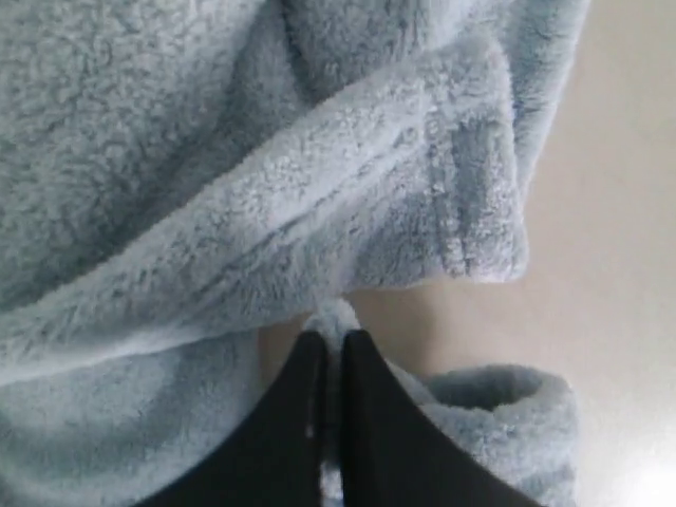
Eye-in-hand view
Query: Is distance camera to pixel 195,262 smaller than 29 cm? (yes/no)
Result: yes
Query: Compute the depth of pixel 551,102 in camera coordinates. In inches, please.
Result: 6.1 in
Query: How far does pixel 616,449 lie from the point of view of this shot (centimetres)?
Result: 21.9 cm
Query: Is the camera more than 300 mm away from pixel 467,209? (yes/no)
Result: no
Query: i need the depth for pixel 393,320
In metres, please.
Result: 0.181 m
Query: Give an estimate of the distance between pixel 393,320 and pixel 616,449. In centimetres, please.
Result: 12.0 cm
